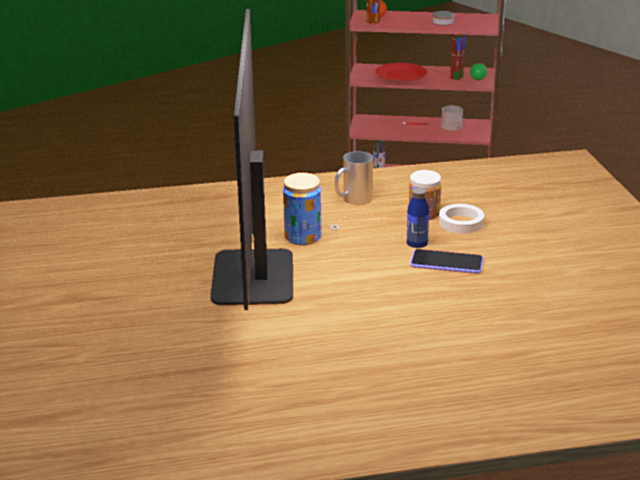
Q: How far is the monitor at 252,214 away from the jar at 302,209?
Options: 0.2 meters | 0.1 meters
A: 0.2 meters
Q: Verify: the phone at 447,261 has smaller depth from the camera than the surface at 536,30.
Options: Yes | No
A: Yes
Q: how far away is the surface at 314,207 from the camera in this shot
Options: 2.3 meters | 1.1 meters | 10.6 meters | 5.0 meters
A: 2.3 meters
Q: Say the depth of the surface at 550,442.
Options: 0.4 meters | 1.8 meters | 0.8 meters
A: 1.8 meters
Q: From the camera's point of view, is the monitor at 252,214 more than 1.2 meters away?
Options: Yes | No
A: Yes
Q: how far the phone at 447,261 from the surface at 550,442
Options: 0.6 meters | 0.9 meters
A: 0.6 meters
